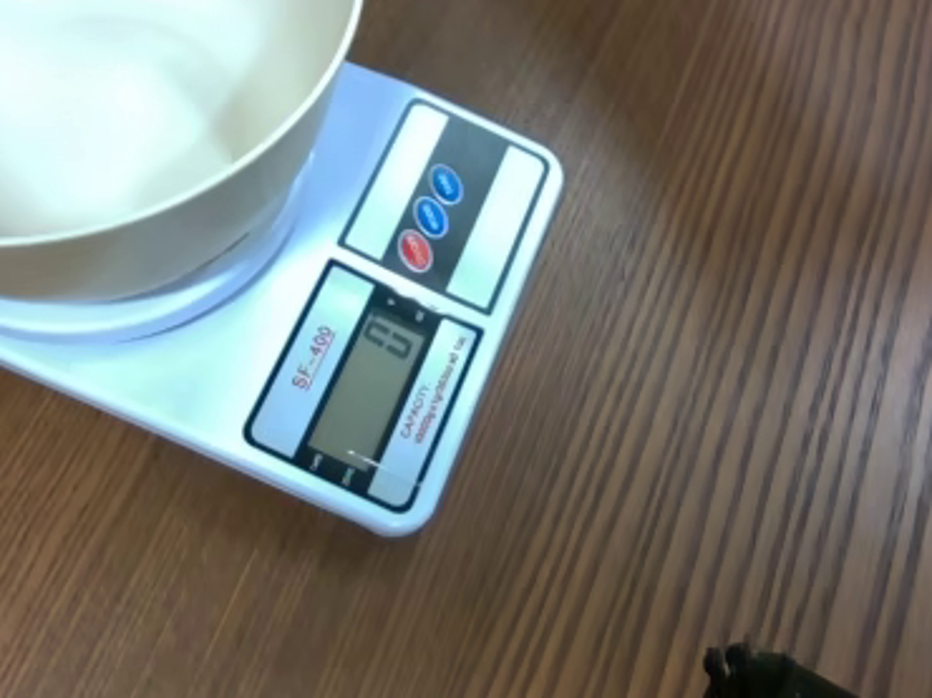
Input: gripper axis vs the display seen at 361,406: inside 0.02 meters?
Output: No
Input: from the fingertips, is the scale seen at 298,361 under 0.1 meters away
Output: No
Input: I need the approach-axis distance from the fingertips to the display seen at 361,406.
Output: Around 0.157 meters
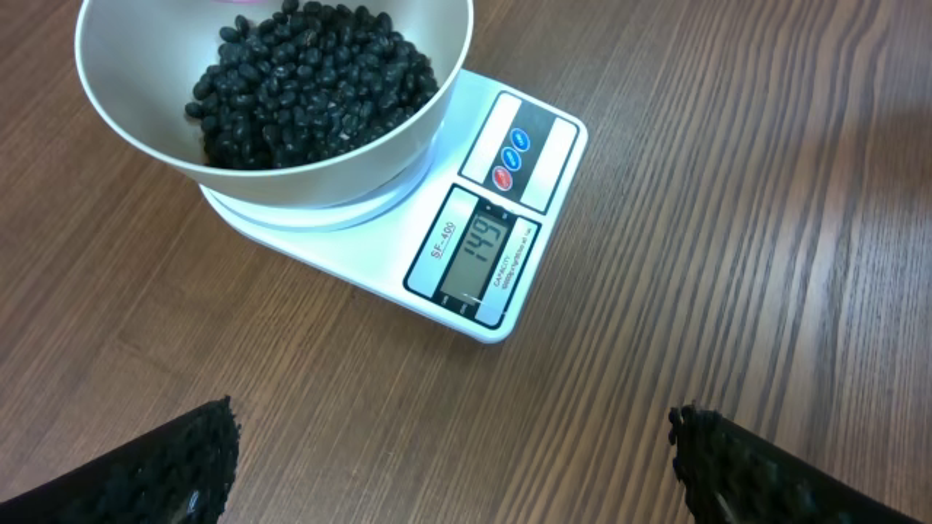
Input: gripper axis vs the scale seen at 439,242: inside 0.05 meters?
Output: Yes
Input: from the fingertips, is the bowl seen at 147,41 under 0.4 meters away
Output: Yes
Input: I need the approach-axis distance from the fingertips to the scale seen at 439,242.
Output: Around 0.165 meters
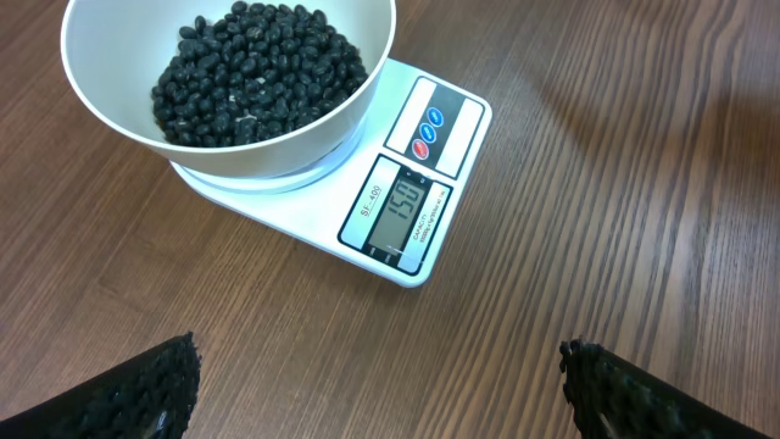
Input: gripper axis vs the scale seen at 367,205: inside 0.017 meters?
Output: No
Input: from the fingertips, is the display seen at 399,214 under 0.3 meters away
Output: Yes
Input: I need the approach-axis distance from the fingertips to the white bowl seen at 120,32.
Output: Around 0.180 meters
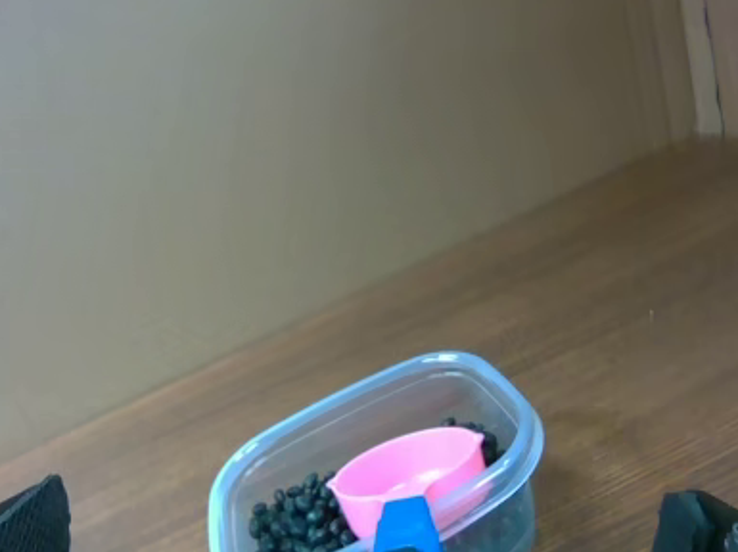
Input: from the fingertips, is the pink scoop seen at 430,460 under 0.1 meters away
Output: No
